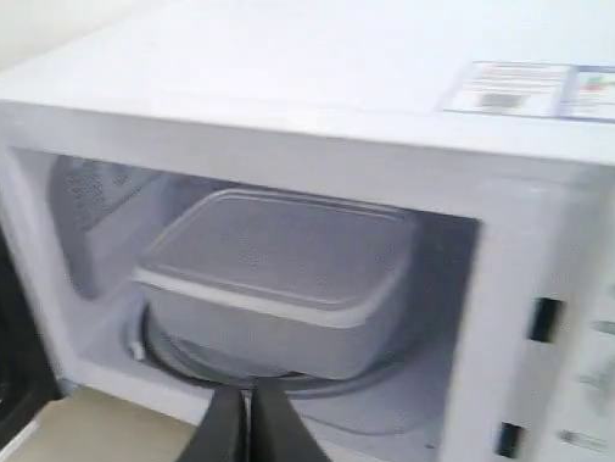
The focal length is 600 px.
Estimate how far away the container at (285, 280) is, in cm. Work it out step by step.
Physical span: about 19.3 cm
Opposite edges: (141, 256), (405, 300)
Span in pixels = sqrt((405 - 141)^2 + (300 - 256)^2) = 268 px
Distance from the camera = focal length * physical span / span in pixels = 600 * 19.3 / 268 = 43.2 cm
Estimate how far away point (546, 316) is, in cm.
24.7
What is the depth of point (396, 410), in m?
0.39
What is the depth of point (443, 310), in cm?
44.2
